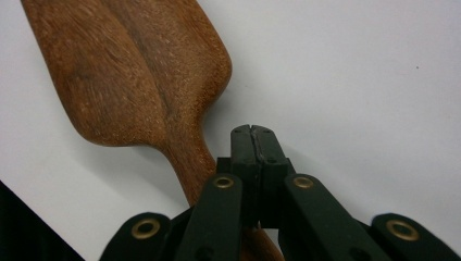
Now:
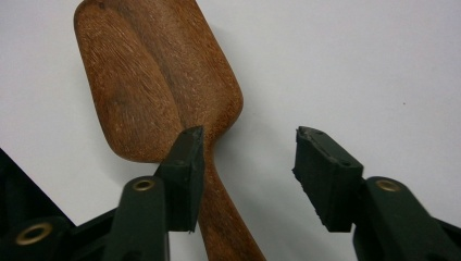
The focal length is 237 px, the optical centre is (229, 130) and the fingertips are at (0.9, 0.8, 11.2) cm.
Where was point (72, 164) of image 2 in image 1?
[39, 154]
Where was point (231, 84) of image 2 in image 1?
[215, 45]
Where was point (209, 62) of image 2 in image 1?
[187, 21]
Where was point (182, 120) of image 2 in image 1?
[160, 91]
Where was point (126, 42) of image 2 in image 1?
[83, 4]
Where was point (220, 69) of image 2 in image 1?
[201, 28]
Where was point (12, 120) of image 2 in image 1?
out of view
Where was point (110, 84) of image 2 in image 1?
[68, 56]
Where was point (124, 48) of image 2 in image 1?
[81, 11]
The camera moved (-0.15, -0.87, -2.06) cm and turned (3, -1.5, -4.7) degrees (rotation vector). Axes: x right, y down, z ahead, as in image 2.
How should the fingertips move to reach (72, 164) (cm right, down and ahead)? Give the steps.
Match in image 1: (39, 154)
Lens distortion: small
Corrected for the turn = (39, 154) rotated by (-3, 1.5, 4.7) degrees = (46, 151)
Parallax in x = 46 - 72 = -26 px
Pixels from centre = 46 - 229 = -183 px
Depth = (focal length × move right - pixels from centre × move ahead) / parallax = (237 × (-0.15) - (-183) × (-2.06)) / (-26) = (-35.55 - 376.98) / (-26) = -412.53 / (-26) = 15.9 cm
Right of the camera = (x - centre x) × depth / focal length = (72 - 229) × 15.9 / 237 = -10.5 cm
Down from the camera = (y - centre y) × depth / focal length = (164 - 130) × 15.9 / 237 = 2.3 cm
From the fingertips = (right, down, depth) - fingertips = (-10.5, 2.3, 15.9) - (0.9, 0.8, 11.2) = (-11.4, 1.5, 4.7) cm
If I closed now, would that point be between the fingertips? no
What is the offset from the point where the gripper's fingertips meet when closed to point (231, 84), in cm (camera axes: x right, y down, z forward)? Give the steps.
Match in image 1: (215, 45)
Lens distortion: small
Corrected for the turn = (215, 45) rotated by (-3, 1.5, 4.7) degrees = (228, 58)
Parallax in y = 58 - 84 = -26 px
Pixels from centre = 58 - 130 = -72 px
Depth = (focal length × move down - pixels from centre × move ahead) / parallax = (237 × (-0.87) - (-72) × (-2.06)) / (-26) = (-206.19 - 148.32) / (-26) = -354.51 / (-26) = 13.6 cm
Right of the camera = (x - centre x) × depth / focal length = (231 - 229) × 13.6 / 237 = 0.1 cm
Down from the camera = (y - centre y) × depth / focal length = (84 - 130) × 13.6 / 237 = -2.6 cm
From the fingertips = (right, down, depth) - fingertips = (0.1, -2.6, 13.6) - (0.9, 0.8, 11.2) = (-0.8, -3.4, 2.4) cm
If I closed now, would that point be between the fingertips? no
